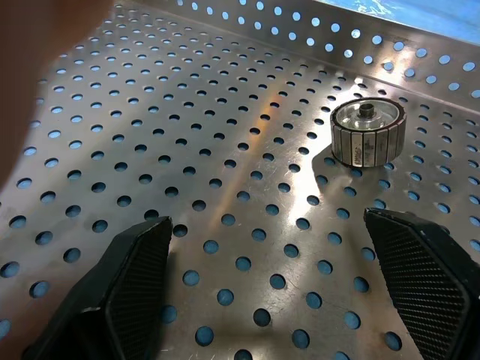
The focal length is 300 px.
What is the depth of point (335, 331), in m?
0.104
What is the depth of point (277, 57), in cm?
23.6
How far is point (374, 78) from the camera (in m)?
0.223
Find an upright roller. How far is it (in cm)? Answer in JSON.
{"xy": [368, 131], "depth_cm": 14.0}
